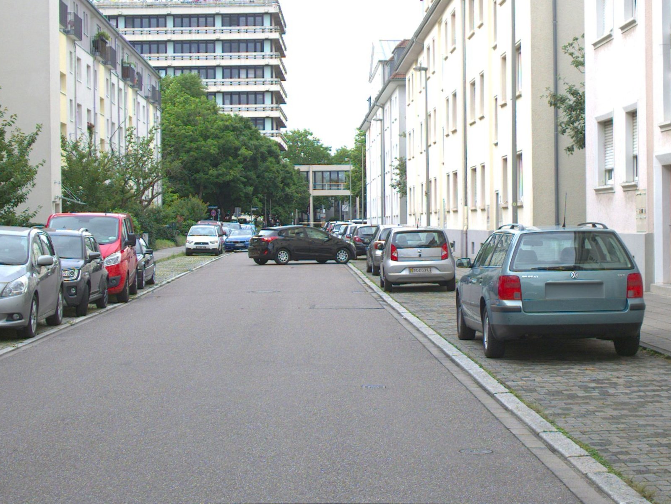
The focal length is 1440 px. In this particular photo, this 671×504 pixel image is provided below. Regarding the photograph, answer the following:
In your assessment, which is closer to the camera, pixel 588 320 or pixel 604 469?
pixel 604 469

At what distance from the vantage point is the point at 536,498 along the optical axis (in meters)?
8.02

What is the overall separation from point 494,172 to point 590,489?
1622 inches

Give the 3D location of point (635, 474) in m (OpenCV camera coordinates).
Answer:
(1.82, 1.34, 8.72)

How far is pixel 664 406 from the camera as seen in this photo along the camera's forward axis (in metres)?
12.0

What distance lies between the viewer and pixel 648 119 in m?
28.0

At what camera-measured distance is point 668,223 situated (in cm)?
2620

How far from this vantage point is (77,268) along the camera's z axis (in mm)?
25676

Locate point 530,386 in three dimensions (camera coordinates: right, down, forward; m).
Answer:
(1.82, 1.24, 13.40)

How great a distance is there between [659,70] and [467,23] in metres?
30.6

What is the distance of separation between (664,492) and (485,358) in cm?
804

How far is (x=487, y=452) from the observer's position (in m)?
9.69

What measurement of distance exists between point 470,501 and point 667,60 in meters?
19.5

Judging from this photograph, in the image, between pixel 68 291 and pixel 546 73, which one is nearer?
pixel 68 291

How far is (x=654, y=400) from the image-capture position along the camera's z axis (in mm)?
12423

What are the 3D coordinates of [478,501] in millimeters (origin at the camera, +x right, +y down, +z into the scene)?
(794, 1374, 7993)

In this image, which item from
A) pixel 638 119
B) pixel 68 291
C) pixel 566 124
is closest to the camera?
pixel 68 291

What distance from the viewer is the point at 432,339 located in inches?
748

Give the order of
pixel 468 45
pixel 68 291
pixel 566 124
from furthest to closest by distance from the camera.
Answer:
pixel 468 45, pixel 566 124, pixel 68 291

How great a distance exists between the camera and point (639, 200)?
2805 centimetres

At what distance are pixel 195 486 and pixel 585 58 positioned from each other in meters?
31.4

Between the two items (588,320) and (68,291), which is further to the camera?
(68,291)

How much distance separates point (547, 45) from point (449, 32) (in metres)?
24.1
